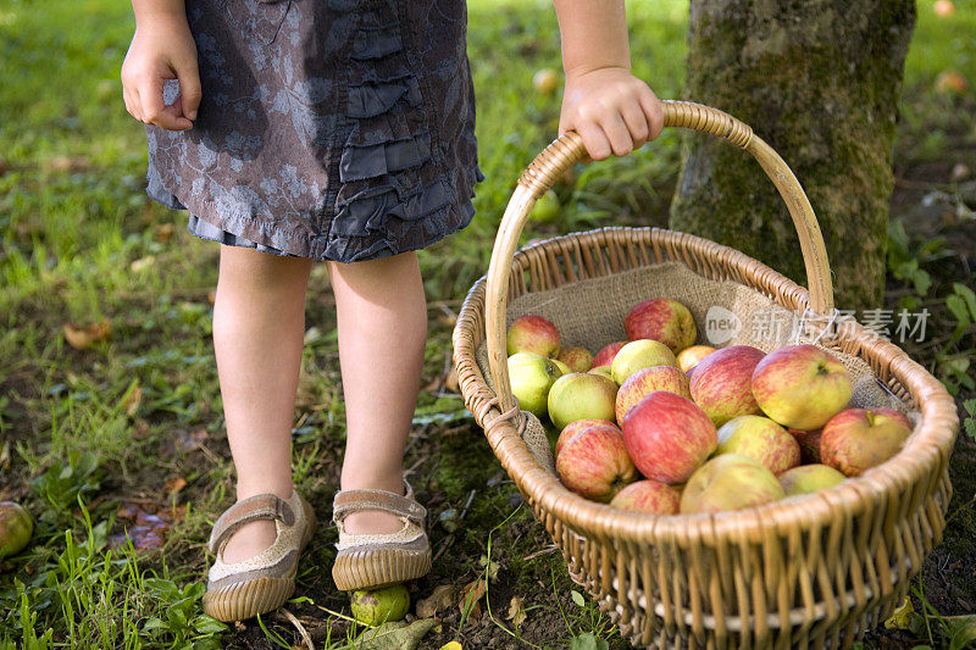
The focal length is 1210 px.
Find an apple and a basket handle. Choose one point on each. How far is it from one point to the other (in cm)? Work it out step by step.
Apple: at (730, 485), depth ≈ 86.9 cm
Basket handle: at (575, 154), depth ≈ 96.3 cm
Offset across the image ≈ 27.3 cm
Depth offset = 96.3 - 86.9 = 9.4 cm
Total distance = √(offset across the image² + depth offset²) = √(27.3² + 9.4²) = 28.9 cm
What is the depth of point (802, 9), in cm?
126.5
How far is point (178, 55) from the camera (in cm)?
97.2
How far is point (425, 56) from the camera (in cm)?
99.4
